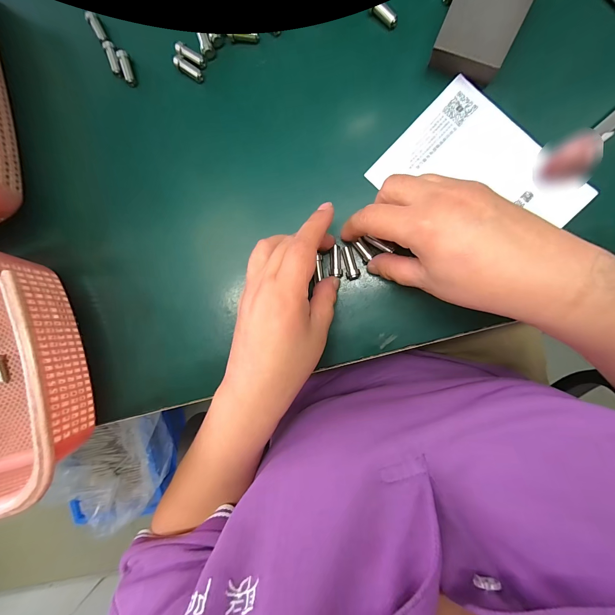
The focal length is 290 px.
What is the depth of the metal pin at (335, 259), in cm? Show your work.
Opposite edges: (335, 244), (336, 277)
True size ~ 2.8 cm
Apparent size = sqrt((336 - 335)**2 + (277 - 244)**2) = 33 px
Distance = focal length * true size / apparent size = 290 * 2.8 / 33 = 24.6 cm
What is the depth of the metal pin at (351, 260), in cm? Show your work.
Opposite edges: (347, 244), (354, 280)
True size ~ 3.0 cm
Apparent size = sqrt((354 - 347)**2 + (280 - 244)**2) = 37 px
Distance = focal length * true size / apparent size = 290 * 3.0 / 37 = 23.5 cm
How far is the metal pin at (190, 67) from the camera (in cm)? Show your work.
Opposite edges: (172, 58), (203, 80)
True size ~ 3.3 cm
Apparent size = sqrt((203 - 172)**2 + (80 - 58)**2) = 38 px
Distance = focal length * true size / apparent size = 290 * 3.3 / 38 = 25.2 cm
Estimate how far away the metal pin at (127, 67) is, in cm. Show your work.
Opposite edges: (120, 49), (132, 86)
True size ~ 3.6 cm
Apparent size = sqrt((132 - 120)**2 + (86 - 49)**2) = 39 px
Distance = focal length * true size / apparent size = 290 * 3.6 / 39 = 26.8 cm
